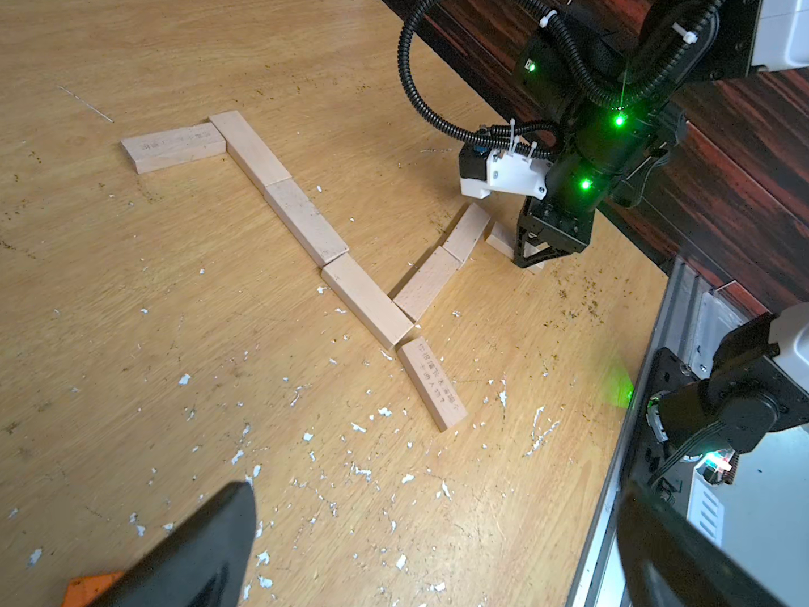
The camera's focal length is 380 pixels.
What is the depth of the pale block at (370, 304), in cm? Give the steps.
Real size ≈ 8.9 cm
Edges: (332, 262), (401, 338)
Size in pixels = √((401 - 332)² + (338 - 262)²) = 103 px
Depth = focal length · real size / size in pixels = 380 · 8.9 / 103 = 32.8 cm
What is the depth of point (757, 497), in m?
0.434
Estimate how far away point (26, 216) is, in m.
0.271
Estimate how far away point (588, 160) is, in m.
0.328
